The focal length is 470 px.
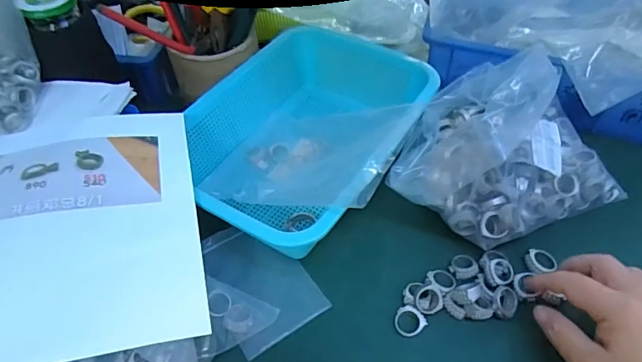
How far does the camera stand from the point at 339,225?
438 millimetres

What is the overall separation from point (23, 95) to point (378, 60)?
1.124 ft

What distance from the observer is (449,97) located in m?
0.432

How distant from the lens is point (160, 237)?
34.0cm

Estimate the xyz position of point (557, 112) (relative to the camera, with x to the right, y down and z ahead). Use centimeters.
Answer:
(23.2, -6.7, 45.7)

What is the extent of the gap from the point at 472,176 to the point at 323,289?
0.166 m

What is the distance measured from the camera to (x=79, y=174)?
1.182 ft

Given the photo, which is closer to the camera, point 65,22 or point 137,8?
point 65,22

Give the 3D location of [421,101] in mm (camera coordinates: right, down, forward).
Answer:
(95, -75, 442)

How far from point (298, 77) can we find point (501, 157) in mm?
272

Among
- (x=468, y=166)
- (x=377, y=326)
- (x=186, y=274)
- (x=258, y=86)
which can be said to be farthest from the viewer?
(x=258, y=86)

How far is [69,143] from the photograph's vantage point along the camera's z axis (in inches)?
15.02

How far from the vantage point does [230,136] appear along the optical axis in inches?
18.90

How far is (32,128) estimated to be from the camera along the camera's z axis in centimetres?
40.0

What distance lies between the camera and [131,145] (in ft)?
1.283

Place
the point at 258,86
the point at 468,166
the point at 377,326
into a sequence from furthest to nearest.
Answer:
the point at 258,86
the point at 468,166
the point at 377,326

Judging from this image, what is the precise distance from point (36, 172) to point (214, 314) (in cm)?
17.6

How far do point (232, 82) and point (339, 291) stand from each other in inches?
9.19

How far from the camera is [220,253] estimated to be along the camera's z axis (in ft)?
1.426

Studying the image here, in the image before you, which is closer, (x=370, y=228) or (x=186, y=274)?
(x=186, y=274)

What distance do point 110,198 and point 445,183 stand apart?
0.282 m

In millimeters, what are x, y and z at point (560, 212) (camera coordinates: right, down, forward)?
(215, 28, 419)

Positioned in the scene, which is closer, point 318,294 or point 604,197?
point 318,294
